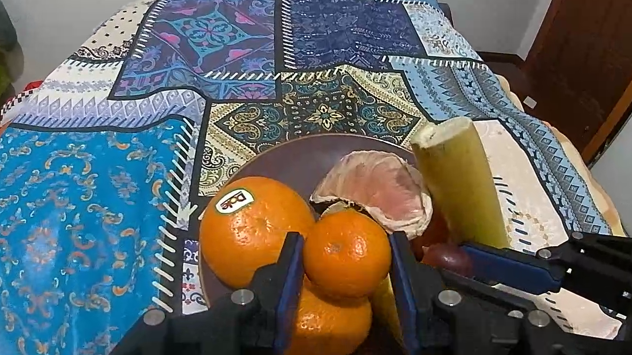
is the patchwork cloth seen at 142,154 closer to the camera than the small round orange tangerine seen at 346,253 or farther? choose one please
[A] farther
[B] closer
A
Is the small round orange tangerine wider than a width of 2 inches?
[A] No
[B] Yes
A
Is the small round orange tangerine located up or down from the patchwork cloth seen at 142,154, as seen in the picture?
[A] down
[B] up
A
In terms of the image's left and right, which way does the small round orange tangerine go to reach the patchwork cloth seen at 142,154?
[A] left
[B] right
A
